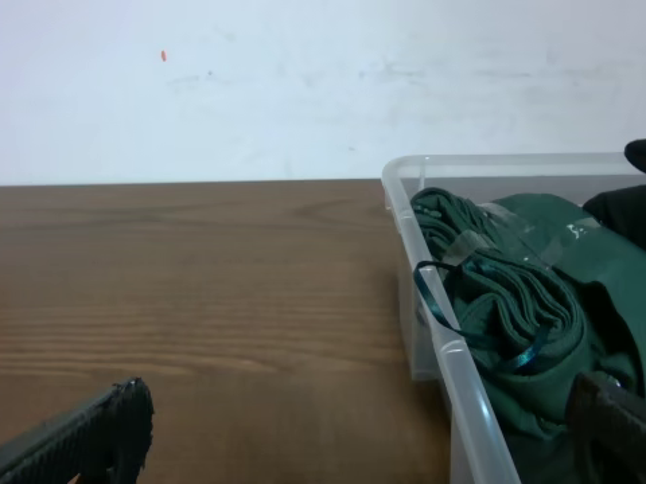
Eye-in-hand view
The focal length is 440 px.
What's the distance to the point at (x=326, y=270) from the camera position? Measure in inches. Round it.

17 in

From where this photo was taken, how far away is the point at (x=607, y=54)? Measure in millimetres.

519 mm

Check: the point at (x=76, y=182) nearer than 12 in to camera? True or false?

false

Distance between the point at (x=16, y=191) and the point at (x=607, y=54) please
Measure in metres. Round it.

0.79 m

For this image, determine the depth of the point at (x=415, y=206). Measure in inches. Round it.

10 in

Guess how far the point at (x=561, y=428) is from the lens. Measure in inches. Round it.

7 in

